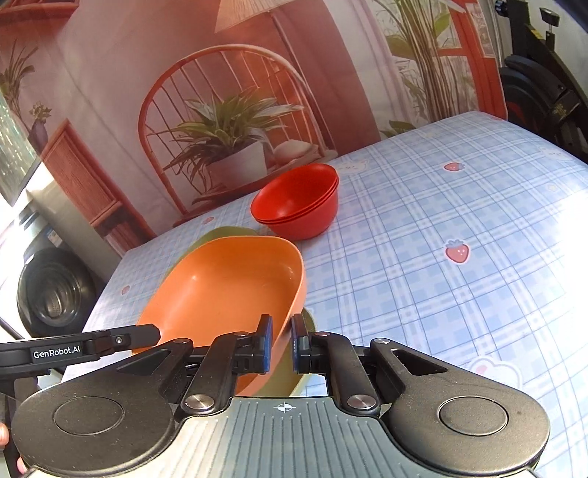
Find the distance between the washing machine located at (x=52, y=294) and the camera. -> about 114.2 centimeters
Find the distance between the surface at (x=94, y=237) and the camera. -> about 121.2 centimeters
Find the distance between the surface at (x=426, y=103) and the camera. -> about 50.8 centimeters
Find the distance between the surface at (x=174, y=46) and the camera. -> about 42.1 centimeters
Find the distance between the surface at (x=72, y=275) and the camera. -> about 116.0 centimeters
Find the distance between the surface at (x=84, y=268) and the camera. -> about 122.7 centimeters
